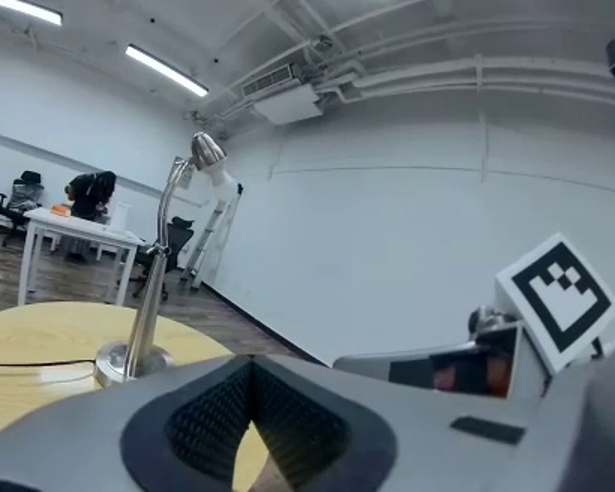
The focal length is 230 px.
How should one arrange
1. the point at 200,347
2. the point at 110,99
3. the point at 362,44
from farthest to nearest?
the point at 110,99, the point at 362,44, the point at 200,347

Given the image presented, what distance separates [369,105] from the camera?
2.62 meters

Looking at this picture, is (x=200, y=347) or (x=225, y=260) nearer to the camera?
(x=200, y=347)

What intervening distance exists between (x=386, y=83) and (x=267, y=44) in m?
1.60

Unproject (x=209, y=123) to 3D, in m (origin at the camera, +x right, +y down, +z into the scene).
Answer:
(-1.894, -2.538, 3.952)

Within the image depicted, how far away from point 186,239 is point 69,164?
8.498 ft

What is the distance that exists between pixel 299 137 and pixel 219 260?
2378 mm

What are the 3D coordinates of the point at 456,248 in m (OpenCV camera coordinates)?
(1.281, 0.023, 1.872)

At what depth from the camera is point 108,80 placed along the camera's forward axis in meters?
2.39

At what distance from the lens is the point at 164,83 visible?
283.8 cm

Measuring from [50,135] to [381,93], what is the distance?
188.65 inches

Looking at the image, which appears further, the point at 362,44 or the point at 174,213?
the point at 174,213

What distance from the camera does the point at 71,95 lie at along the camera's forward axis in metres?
1.97

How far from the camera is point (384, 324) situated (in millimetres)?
2068

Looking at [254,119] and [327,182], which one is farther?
[254,119]

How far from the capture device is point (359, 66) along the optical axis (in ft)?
6.76

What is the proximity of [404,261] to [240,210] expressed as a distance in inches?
102.36

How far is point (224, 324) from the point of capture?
2.50 metres

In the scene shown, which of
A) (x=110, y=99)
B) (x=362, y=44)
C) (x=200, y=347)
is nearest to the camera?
(x=200, y=347)

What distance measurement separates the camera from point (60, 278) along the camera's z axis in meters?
1.52

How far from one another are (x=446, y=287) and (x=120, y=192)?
15.641 feet

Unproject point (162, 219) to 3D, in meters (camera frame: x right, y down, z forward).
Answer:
(-0.237, -0.044, 0.322)

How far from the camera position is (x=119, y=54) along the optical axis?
81.66 inches
